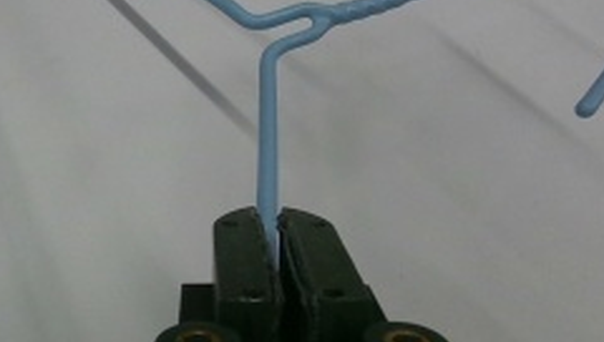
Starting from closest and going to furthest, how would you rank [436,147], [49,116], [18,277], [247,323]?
[247,323], [18,277], [49,116], [436,147]

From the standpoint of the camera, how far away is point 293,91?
18.8cm

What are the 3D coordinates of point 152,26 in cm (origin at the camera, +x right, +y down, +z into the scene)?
(-5.3, -5.1, 19.1)

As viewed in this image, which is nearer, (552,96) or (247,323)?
(247,323)

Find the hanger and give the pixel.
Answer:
[262,119]

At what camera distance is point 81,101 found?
0.562 ft

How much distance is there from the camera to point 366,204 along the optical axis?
0.563 ft

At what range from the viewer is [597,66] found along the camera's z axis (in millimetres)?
217

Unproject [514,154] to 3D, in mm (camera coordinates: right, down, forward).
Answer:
(68, -5, 191)

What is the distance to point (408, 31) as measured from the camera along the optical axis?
21.0 centimetres

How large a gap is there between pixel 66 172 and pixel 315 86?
0.284 feet

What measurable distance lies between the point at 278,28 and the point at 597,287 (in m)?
0.131

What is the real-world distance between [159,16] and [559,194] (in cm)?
14.6

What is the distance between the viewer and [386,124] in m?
0.188

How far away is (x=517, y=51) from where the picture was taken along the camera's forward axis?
21.4 centimetres

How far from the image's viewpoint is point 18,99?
16.7 cm

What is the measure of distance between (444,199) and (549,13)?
96mm
